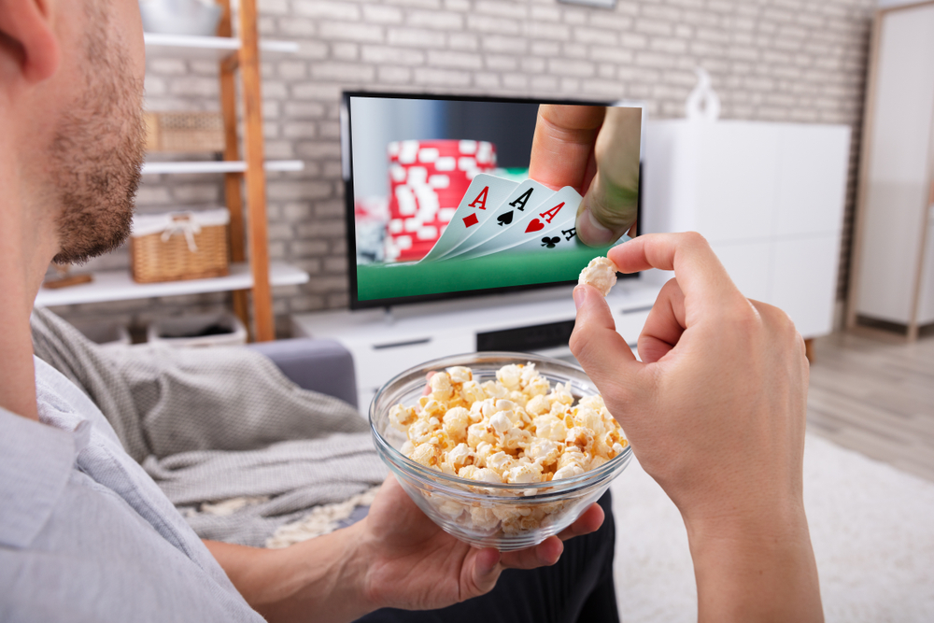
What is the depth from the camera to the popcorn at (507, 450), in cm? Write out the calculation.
Edges: (445, 515), (595, 395)
Actual span parallel to the image plane ≈ 19.0 cm
Span in the image = sqrt((595 - 445)^2 + (515 - 395)^2) = 192 px
Focal length ≈ 630 px
Depth = focal length * actual span / span in the image = 630 * 19.0 / 192 = 62.3 cm
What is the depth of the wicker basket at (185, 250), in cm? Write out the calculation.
Edges: (130, 245), (228, 245)
Actual span parallel to the image plane ≈ 34.2 cm
Span in the image = 228 - 130 = 98 px
Depth = focal length * actual span / span in the image = 630 * 34.2 / 98 = 219.9 cm
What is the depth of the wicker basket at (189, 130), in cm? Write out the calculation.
Edges: (145, 133), (224, 133)
Actual span parallel to the image plane ≈ 27.9 cm
Span in the image = 224 - 145 = 79 px
Depth = focal length * actual span / span in the image = 630 * 27.9 / 79 = 222.5 cm
